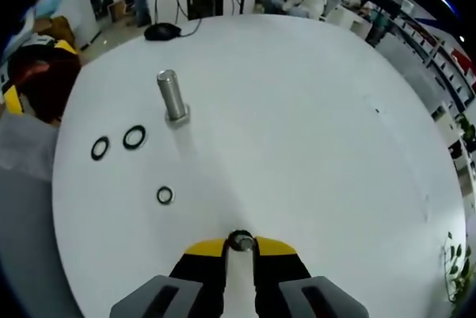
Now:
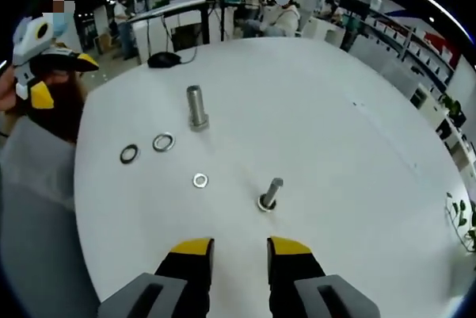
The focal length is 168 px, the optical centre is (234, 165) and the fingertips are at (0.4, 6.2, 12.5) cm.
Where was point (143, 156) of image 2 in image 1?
[113, 153]
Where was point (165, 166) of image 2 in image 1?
[133, 168]
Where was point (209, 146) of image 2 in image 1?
[184, 147]
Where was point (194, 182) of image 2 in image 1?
[158, 195]
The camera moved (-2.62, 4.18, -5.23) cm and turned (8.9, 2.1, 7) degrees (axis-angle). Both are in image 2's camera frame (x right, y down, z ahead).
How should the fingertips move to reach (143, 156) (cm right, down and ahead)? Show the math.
Same point in image 1: (113, 153)
Lens distortion: too large to triangulate
Depth: about 21.6 cm
Right of the camera: about -13.0 cm
Down from the camera: about -1.2 cm
From the fingertips = (right, down, depth) - fingertips = (-13.0, -1.2, 21.6) - (0.4, 6.2, 12.5) = (-13.4, -7.4, 9.1) cm
Would closing now pinch that exact spot? no
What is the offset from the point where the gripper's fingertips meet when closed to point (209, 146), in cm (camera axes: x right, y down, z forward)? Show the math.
Same point in image 1: (184, 147)
Lens distortion: small
Corrected for the turn = (184, 147) rotated by (-8.9, -2.1, -7) degrees = (177, 180)
Shift in y = 180 - 146 = 34 px
Pixels from centre = 180 - 165 = 15 px
Depth = (focal length * move down - pixels from centre * move ahead) / shift = (168 * 4.18 - 15 * (-5.23)) / 34 = (702.24 - (-78.45)) / 34 = 780.69 / 34 = 23.0 cm
Right of the camera = (x - centre x) * depth / focal length = (209 - 234) * 23.0 / 168 = -3.4 cm
Down from the camera = (y - centre y) * depth / focal length = (146 - 165) * 23.0 / 168 = -2.6 cm
From the fingertips = (right, down, depth) - fingertips = (-3.4, -2.6, 23.0) - (0.4, 6.2, 12.5) = (-3.8, -8.8, 10.5) cm
Would closing now pinch that exact spot? no
